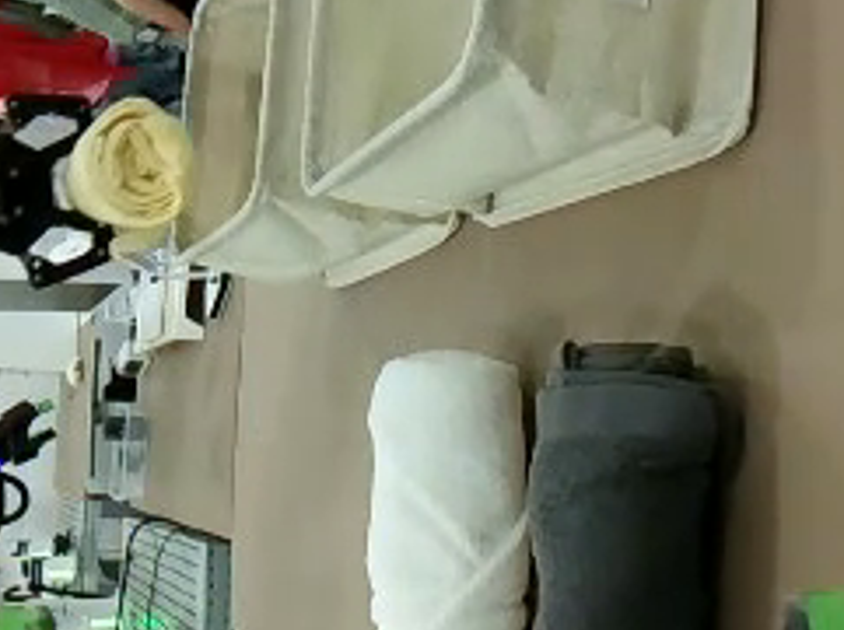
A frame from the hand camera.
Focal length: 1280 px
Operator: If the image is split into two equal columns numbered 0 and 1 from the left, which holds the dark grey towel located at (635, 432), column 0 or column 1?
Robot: Column 1.
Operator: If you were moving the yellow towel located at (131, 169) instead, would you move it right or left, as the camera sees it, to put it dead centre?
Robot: Right.
